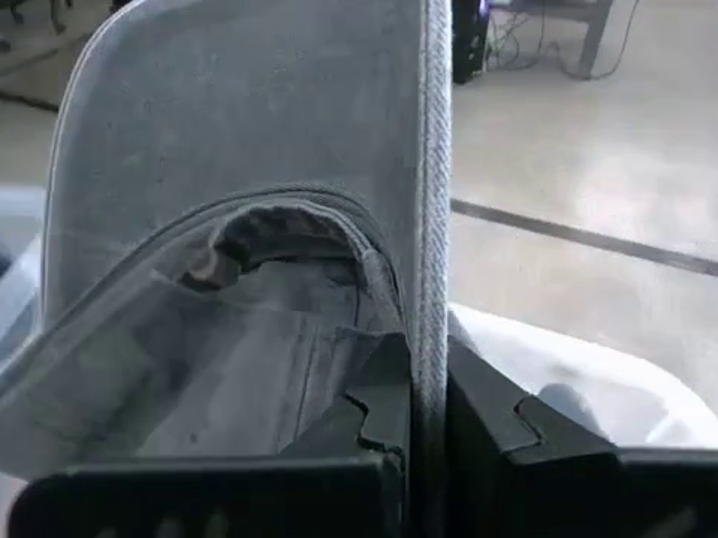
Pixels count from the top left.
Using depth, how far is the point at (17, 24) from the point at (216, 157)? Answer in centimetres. About 400.9 centimetres
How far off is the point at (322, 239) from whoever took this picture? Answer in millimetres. About 158 millimetres
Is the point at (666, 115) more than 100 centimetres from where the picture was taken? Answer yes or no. Yes
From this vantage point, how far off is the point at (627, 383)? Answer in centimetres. About 16.8 centimetres
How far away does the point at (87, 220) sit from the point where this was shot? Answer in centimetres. About 16.9 centimetres
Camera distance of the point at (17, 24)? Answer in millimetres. About 3177 millimetres
